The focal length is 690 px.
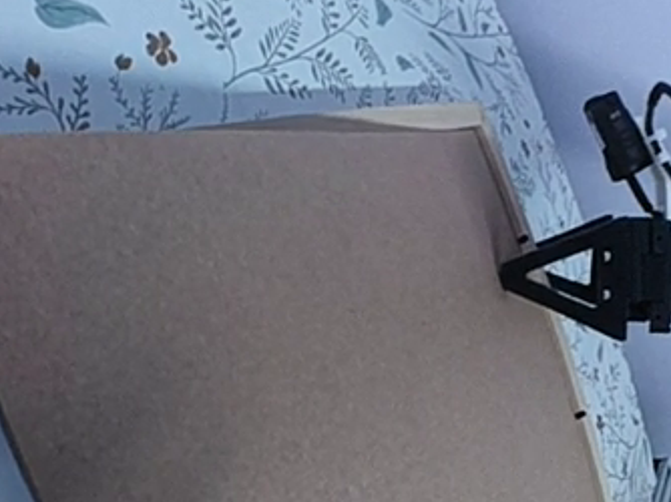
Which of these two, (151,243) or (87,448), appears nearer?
(87,448)

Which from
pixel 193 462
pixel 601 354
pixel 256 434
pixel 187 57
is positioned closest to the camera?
pixel 193 462

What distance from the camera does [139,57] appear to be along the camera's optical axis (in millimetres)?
258

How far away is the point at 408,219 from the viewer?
296 mm

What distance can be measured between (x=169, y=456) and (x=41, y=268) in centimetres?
4.3

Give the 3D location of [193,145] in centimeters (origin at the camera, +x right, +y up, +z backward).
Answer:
(-3.7, 2.8, -17.6)

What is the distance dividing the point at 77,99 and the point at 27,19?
0.117ft

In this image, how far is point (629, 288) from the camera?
348mm

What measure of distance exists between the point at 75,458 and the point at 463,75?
0.47 meters

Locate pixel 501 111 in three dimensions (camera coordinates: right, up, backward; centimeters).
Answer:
(14.1, 11.9, -56.5)

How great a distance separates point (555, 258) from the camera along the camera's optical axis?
1.226 ft

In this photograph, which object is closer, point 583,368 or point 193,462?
point 193,462

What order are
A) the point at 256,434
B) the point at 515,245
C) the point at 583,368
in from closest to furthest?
the point at 256,434, the point at 515,245, the point at 583,368

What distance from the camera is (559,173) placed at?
25.65 inches

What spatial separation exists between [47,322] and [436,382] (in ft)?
0.58

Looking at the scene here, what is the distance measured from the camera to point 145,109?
25.2 centimetres

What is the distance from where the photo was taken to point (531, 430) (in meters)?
0.35

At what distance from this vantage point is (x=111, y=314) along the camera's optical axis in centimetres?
12.6

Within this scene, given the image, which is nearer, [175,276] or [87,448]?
[87,448]

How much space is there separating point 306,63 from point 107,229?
0.24 m

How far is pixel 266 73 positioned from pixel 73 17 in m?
0.11

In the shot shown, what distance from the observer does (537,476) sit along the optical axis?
1.111ft

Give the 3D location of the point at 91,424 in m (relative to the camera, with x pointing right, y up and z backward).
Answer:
(-0.042, -0.030, -0.111)
